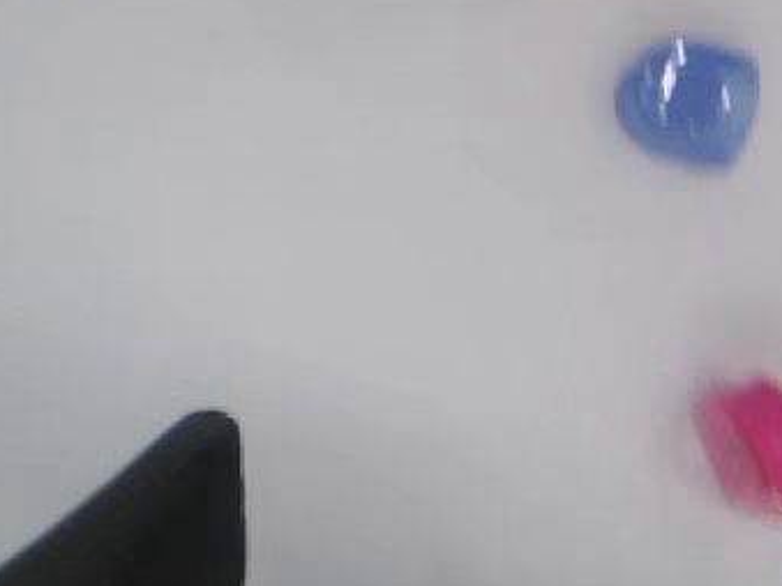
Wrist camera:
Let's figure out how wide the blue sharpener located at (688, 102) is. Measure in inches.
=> 1.6 inches.
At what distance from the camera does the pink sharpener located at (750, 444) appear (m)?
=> 0.290 metres.
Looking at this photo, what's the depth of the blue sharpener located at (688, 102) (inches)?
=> 12.8 inches.
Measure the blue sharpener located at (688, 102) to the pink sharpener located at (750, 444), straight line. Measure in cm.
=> 9.7 centimetres.
